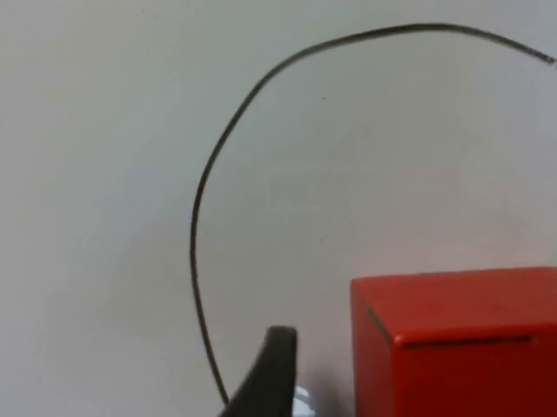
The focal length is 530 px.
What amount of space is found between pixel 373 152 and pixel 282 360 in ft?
0.19

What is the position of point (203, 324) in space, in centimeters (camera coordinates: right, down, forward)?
(-1.9, 2.5, 13.3)

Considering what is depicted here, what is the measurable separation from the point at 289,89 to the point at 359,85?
17 mm

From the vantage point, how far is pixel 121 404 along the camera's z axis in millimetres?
136

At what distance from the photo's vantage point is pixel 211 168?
130 millimetres

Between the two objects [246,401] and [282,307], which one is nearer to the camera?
[246,401]

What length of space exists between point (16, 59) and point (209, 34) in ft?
0.15

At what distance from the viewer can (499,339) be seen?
0.267 feet

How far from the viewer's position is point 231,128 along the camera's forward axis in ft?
0.42

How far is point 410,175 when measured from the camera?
5.08 inches

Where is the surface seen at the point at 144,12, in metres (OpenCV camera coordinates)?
(-0.031, -0.050, 0.127)

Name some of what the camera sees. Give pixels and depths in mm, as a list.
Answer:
- red cube [456, 343]: 81 mm

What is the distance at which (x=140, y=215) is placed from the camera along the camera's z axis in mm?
131

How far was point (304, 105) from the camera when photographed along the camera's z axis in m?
0.13

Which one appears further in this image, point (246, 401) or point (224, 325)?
point (224, 325)

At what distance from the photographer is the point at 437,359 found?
8.1cm
